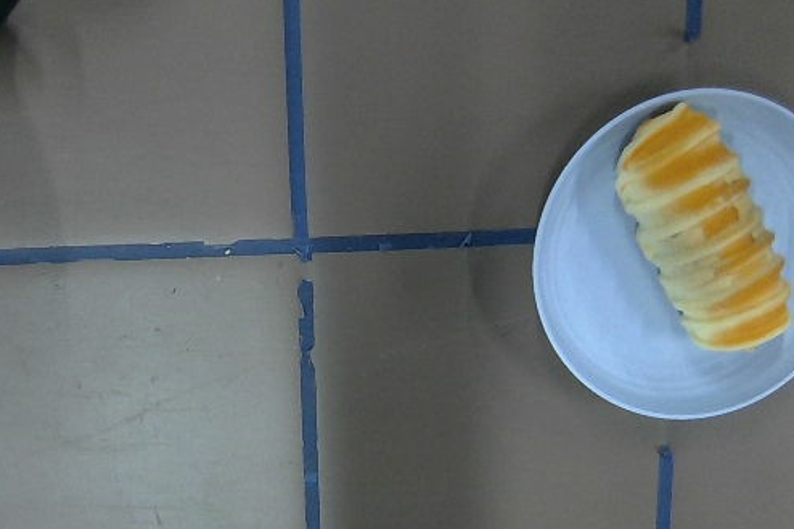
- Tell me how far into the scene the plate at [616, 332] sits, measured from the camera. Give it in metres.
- Roughly 0.485 m.
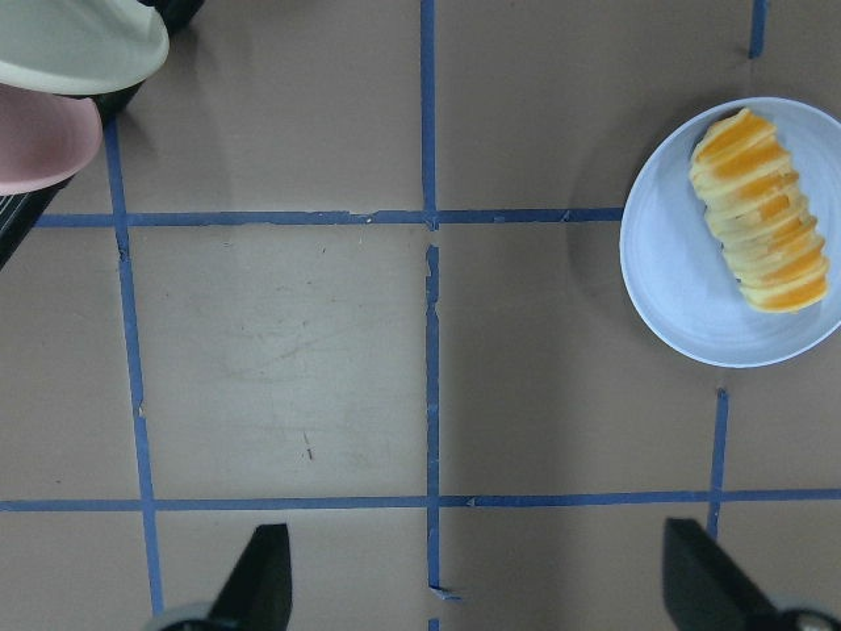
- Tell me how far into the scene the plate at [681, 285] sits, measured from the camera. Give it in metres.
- Roughly 0.482 m.
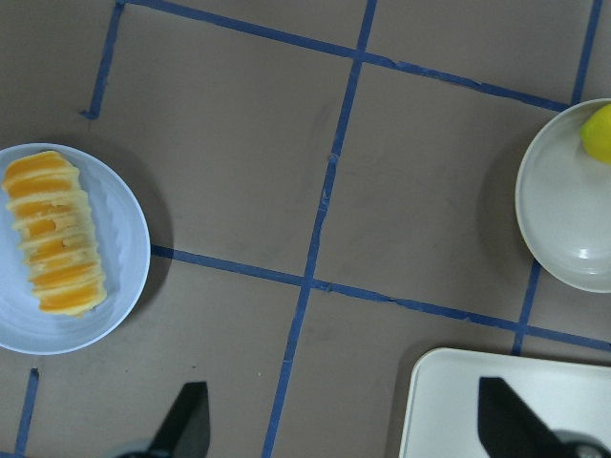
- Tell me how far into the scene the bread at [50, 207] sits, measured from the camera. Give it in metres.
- Roughly 0.399 m.
